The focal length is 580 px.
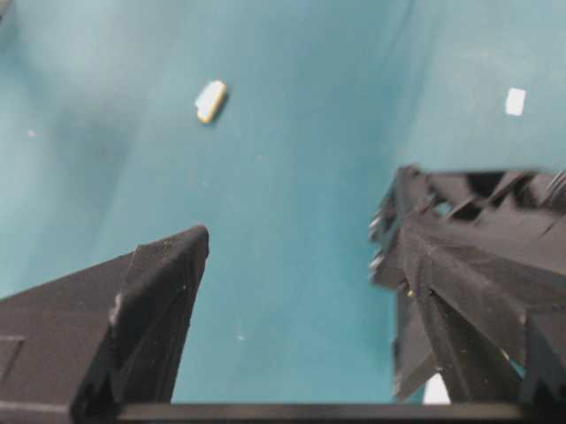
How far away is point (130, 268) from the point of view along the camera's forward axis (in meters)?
0.116

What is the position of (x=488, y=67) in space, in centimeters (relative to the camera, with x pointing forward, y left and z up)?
(35.7, -13.0, 9.4)

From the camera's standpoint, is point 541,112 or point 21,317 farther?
point 541,112

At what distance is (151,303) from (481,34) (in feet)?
1.066

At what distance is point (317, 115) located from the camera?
1.107 feet

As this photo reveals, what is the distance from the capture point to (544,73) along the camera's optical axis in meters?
0.358

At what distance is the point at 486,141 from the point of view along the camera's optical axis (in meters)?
0.340

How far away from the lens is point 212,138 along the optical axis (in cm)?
32.8

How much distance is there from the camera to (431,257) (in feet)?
0.432

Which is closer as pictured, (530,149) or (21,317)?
(21,317)

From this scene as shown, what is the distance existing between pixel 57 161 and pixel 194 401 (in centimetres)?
15.0

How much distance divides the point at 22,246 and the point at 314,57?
198 mm

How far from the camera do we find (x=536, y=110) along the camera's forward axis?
1.145 ft

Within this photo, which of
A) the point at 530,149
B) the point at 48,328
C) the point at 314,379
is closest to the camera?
the point at 48,328

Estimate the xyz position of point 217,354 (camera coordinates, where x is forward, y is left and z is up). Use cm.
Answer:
(29.1, 3.1, -6.9)

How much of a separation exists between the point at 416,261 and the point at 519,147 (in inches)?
9.10

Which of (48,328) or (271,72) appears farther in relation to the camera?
(271,72)

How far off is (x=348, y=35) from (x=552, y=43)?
0.430ft

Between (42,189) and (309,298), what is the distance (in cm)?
15.6

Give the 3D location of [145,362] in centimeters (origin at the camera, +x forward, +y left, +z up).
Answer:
(12.0, 2.8, -3.0)

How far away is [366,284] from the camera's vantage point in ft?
1.011

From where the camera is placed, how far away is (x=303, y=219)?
1.040 feet

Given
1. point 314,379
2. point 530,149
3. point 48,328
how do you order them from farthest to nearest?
point 530,149 > point 314,379 > point 48,328
